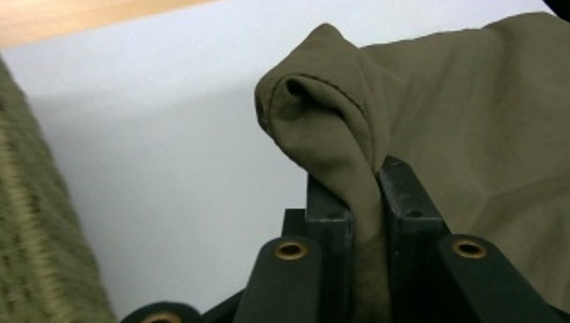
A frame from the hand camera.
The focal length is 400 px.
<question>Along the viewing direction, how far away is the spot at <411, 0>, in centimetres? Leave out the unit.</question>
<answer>44.6</answer>
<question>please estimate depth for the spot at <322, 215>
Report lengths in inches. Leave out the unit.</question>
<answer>3.2</answer>
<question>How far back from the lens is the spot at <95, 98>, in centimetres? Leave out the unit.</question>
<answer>31.9</answer>
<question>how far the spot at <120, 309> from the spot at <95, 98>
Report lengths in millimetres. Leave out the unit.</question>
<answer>160</answer>
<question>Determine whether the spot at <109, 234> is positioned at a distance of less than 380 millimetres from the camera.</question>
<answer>Yes</answer>
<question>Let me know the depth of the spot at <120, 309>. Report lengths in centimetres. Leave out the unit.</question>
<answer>25.9</answer>
